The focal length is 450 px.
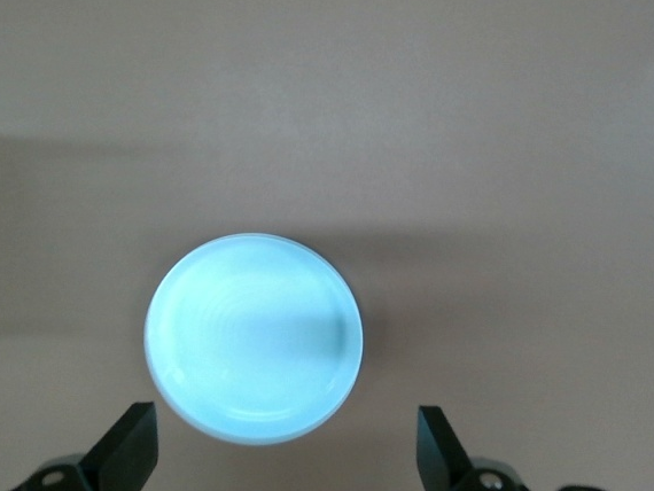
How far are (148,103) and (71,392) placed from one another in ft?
0.878

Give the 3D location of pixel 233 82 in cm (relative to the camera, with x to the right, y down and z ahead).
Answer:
(-7.6, -13.2, 36.1)

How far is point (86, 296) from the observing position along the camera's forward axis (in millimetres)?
384

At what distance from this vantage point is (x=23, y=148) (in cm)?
36.7

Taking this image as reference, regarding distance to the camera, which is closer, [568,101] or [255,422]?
[568,101]

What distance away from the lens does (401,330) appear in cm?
38.9

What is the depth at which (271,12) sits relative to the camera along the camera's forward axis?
35.4cm

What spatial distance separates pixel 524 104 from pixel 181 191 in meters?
0.291

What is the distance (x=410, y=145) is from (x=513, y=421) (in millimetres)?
265

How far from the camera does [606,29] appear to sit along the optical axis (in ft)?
1.168

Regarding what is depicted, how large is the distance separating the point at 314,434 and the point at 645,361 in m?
0.302

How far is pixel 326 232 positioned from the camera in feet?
1.238

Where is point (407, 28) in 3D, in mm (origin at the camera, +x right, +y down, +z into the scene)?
(64, -173, 356)

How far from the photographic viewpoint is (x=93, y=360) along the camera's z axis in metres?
0.392

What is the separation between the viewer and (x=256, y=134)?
1.202 ft

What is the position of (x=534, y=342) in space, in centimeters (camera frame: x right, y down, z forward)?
(18.3, 8.6, 39.0)

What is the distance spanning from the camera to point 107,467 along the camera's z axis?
11.2 centimetres

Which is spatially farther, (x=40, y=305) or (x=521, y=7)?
(x=40, y=305)

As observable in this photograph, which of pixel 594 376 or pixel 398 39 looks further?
pixel 594 376

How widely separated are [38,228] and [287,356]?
242 millimetres

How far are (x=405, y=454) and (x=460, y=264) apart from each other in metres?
0.183
